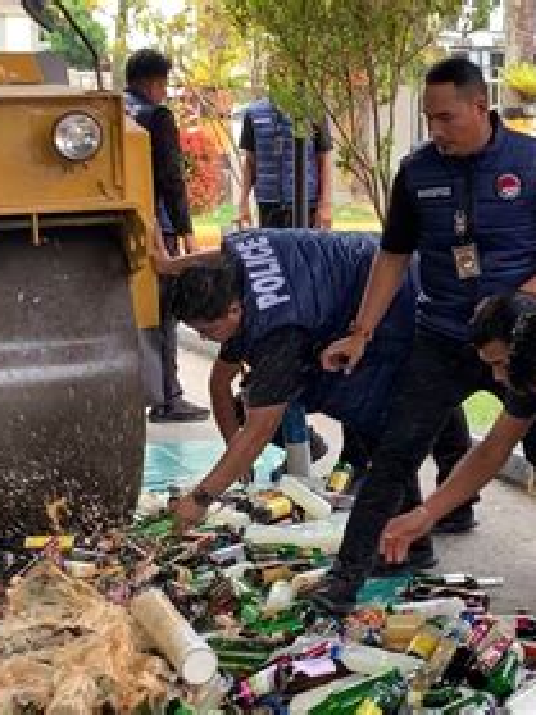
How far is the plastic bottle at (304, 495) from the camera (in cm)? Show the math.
Edges: (283, 475), (326, 518)
Actual size ≈ 23.2 cm
Size in the image = √((326 - 283)² + (518 - 475)²) = 61 px
Focal length ≈ 1530 px
Distance from the camera = focal length × actual size / size in the image = 1530 × 23.2 / 61 = 581.9 cm
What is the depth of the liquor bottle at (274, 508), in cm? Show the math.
Edges: (254, 508), (295, 508)
Actual size ≈ 15.1 cm
Size in the image = 295 - 254 = 41 px
Distance from the camera = focal length × actual size / size in the image = 1530 × 15.1 / 41 = 563.5 cm
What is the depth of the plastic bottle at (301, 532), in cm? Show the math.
Edges: (242, 539), (345, 525)
Actual size ≈ 37.2 cm
Size in the image = √((345 - 242)² + (539 - 525)²) = 104 px
Distance from the camera = focal length × actual size / size in the image = 1530 × 37.2 / 104 = 547.3 cm
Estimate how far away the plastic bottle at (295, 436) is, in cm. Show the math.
Edges: (293, 404), (301, 478)
Actual size ≈ 29.8 cm
Size in the image = √((301 - 293)² + (478 - 404)²) = 74 px
Distance from the camera = focal length × actual size / size in the image = 1530 × 29.8 / 74 = 616.1 cm
